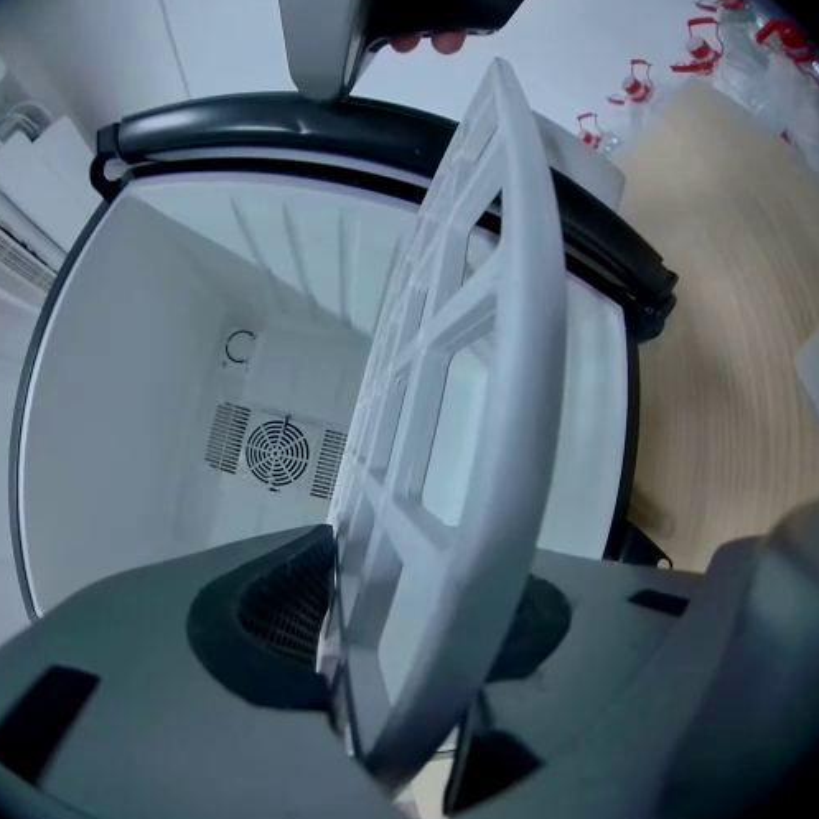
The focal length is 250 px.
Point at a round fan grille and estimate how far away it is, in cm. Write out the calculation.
Pixel: (277, 449)
Opposite edges: (262, 423), (291, 482)
Size in pixels = sqrt((291 - 262)**2 + (482 - 423)**2) = 66 px
Actual size ~ 8.3 cm
Distance from the camera = focal length * actual size / size in pixels = 250 * 8.3 / 66 = 31.4 cm
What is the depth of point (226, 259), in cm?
19.5
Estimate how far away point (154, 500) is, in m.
0.226
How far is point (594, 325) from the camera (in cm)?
15.5
